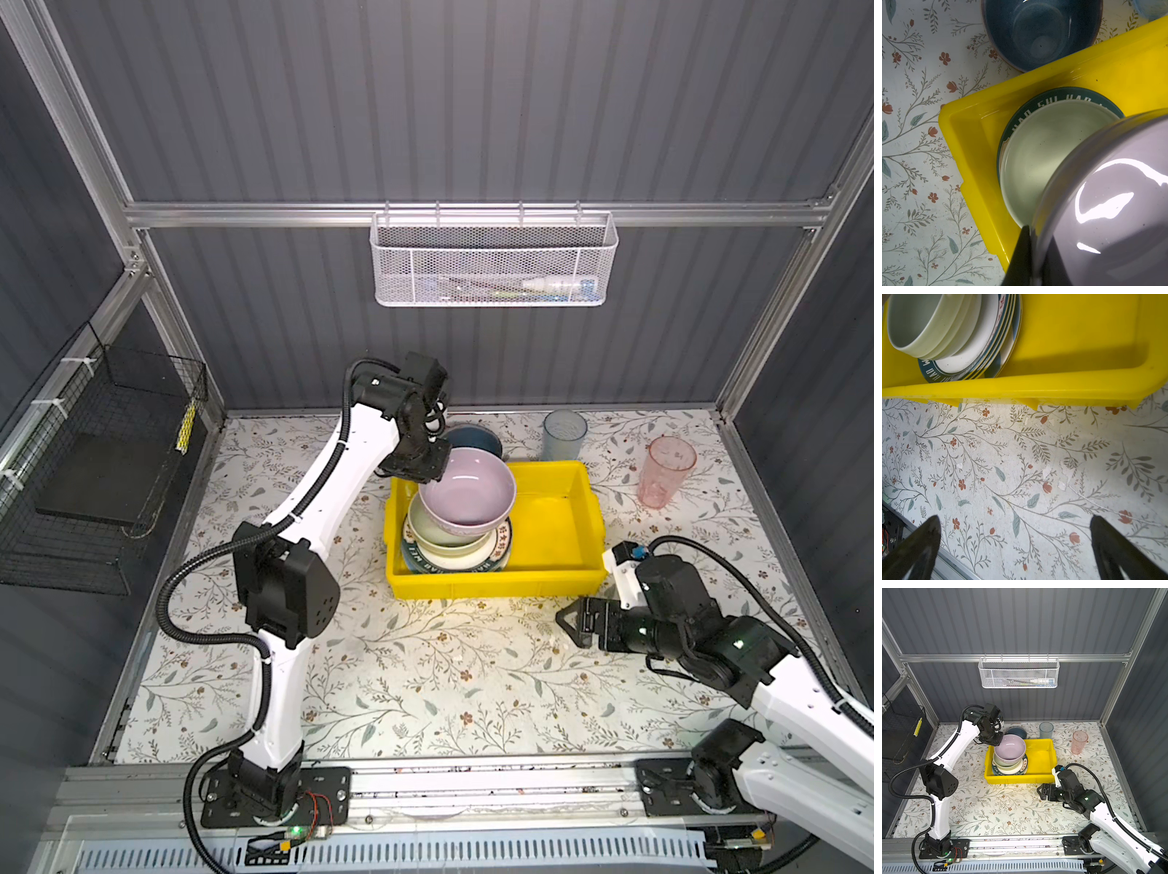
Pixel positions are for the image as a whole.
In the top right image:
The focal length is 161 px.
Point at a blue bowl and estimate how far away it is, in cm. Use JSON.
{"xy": [1041, 32], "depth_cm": 24.6}
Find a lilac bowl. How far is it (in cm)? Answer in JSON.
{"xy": [1153, 198], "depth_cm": 11.8}
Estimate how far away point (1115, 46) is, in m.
0.164
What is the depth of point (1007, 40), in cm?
23.3
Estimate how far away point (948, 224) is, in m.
0.284
